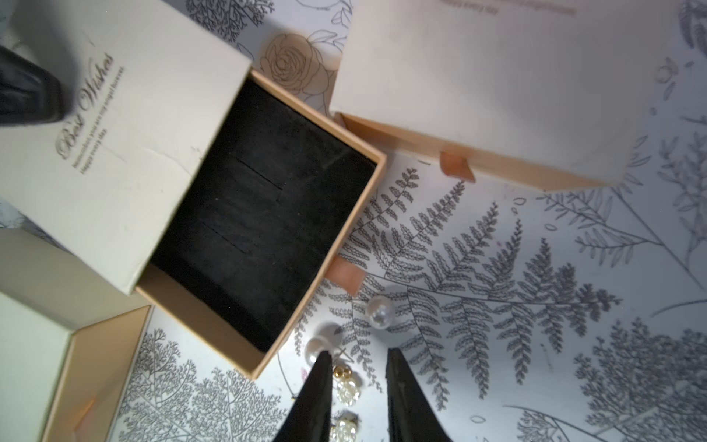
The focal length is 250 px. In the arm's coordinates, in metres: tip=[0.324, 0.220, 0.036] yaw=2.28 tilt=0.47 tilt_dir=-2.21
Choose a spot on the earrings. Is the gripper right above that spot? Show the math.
Earrings: at (348, 389)
Going straight down, the gripper lands at: (363, 336)
Offset right in the image ≈ -0.007 m
Offset up in the image ≈ -0.024 m
Image right, in the arm's axes = (cos(yaw), sin(yaw)) = (cos(2.28), sin(2.28)) = (-0.651, 0.759)
Image up, in the arm's axes = (-sin(yaw), cos(yaw)) = (-0.759, -0.651)
Move = offset right × image right + offset up × image up = -0.007 × (-0.651, 0.759) + (-0.024) × (-0.759, -0.651) = (0.023, 0.010) m
Target = tip + move = (0.324, 0.220) + (0.023, 0.010) = (0.347, 0.230) m
Distance to move = √(0.023² + 0.010²) = 0.025 m
Lined up (within 0.02 m)? 0.025 ≥ 0.02, so no
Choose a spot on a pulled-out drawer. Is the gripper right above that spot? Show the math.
Pulled-out drawer: at (263, 213)
Going straight down, the gripper lands at: (363, 336)
Offset right in the image ≈ -0.039 m
Offset up in the image ≈ 0.054 m
Image right, in the arm's axes = (cos(yaw), sin(yaw)) = (cos(2.28), sin(2.28)) = (-0.651, 0.759)
Image up, in the arm's axes = (-sin(yaw), cos(yaw)) = (-0.759, -0.651)
Move = offset right × image right + offset up × image up = -0.039 × (-0.651, 0.759) + 0.054 × (-0.759, -0.651) = (-0.016, -0.065) m
Target = tip + move = (0.324, 0.220) + (-0.016, -0.065) = (0.308, 0.155) m
Distance to move = √((-0.016)² + (-0.065)²) = 0.067 m
Lined up (within 0.02 m)? 0.067 ≥ 0.02, so no
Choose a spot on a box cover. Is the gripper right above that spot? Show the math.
Box cover: at (126, 133)
Going straight down, the gripper lands at: (363, 336)
Offset right in the image ≈ -0.084 m
Offset up in the image ≈ 0.080 m
Image right, in the arm's axes = (cos(yaw), sin(yaw)) = (cos(2.28), sin(2.28)) = (-0.651, 0.759)
Image up, in the arm's axes = (-sin(yaw), cos(yaw)) = (-0.759, -0.651)
Move = offset right × image right + offset up × image up = -0.084 × (-0.651, 0.759) + 0.080 × (-0.759, -0.651) = (-0.006, -0.116) m
Target = tip + move = (0.324, 0.220) + (-0.006, -0.116) = (0.318, 0.104) m
Distance to move = √((-0.006)² + (-0.116)²) = 0.116 m
Lined up (within 0.02 m)? 0.116 ≥ 0.02, so no
